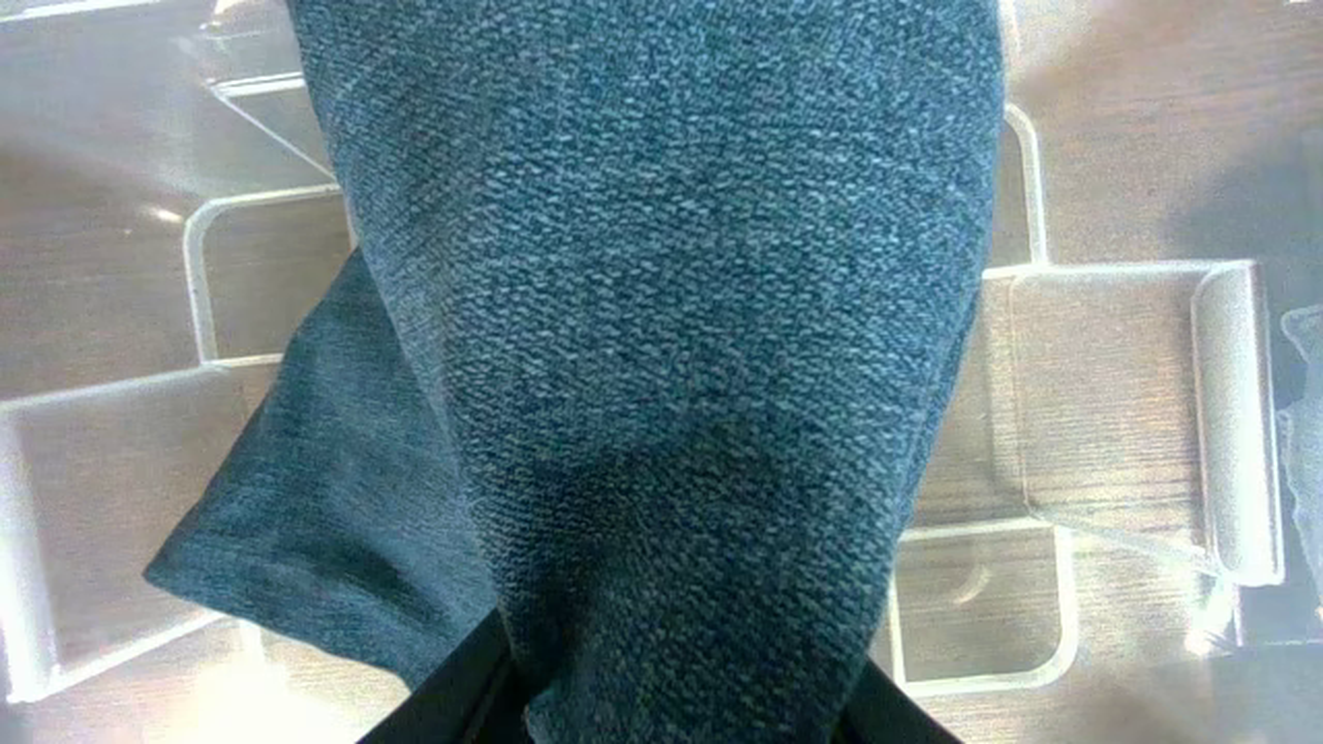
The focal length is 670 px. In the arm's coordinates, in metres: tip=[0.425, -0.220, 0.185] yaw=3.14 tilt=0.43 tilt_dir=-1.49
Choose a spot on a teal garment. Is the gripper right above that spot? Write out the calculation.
Teal garment: pixel (590, 432)
Where the gripper would land: (656, 611)
Error right in the picture ≈ -0.007 m
Error up in the picture ≈ 0.028 m
Picture right, in the arm's axes = (cos(yaw), sin(yaw)) = (cos(3.14), sin(3.14)) = (-1.000, 0.002)
Picture up, in the arm's axes = (-sin(yaw), cos(yaw)) = (-0.002, -1.000)
Move = error right × picture right + error up × picture up = -0.007 × (-1.000, 0.002) + 0.028 × (-0.002, -1.000) = (0.007, -0.028) m
Target = tip + move = (0.425, -0.220) + (0.007, -0.028) = (0.432, -0.248) m
Distance to move = √(0.007² + (-0.028)²) = 0.029 m
Lined up (within 0.02 m)? 0.029 ≥ 0.02, so no
